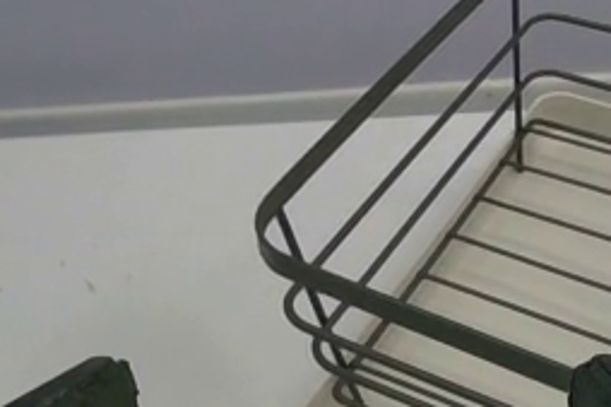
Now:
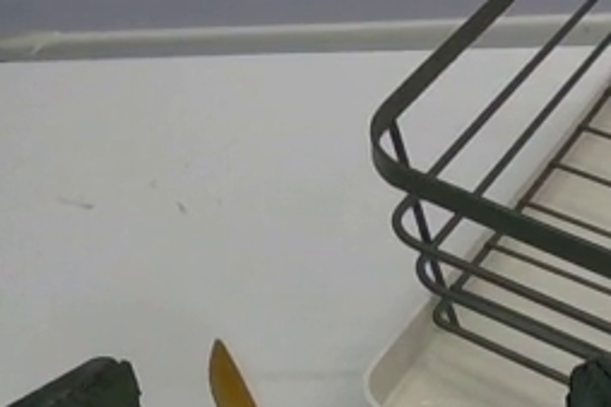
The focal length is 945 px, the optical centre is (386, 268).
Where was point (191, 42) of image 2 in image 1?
[101, 118]
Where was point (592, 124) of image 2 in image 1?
[488, 193]
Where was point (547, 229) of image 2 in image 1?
[427, 317]
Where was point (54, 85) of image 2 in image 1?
out of view
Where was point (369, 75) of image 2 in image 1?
[277, 148]
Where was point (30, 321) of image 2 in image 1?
out of view
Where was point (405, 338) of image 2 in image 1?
out of view
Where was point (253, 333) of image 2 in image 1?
out of view
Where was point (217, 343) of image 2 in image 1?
out of view
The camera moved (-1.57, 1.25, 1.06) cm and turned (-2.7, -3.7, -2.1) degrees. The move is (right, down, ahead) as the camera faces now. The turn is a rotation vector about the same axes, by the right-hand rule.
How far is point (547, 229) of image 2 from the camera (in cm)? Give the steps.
Match in image 1: (427, 317)
Lens distortion: small
With the camera's turn undone = (427, 317) rotated by (2.7, 3.7, 2.1) degrees = (487, 275)
Parallax in x = 487 − 547 = -60 px
Pixels from centre = 487 − 386 = 101 px
Depth = (focal length × move right − pixels from centre × move ahead) / parallax = (945 × (-1.57) − 101 × 1.06) / (-60) = (-1483.65 − 107.06) / (-60) = -1590.71 / (-60) = 26.5 cm
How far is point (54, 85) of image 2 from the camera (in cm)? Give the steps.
Match in image 1: out of view, so can't triangulate
Depth by eye ≈ 55.7 cm
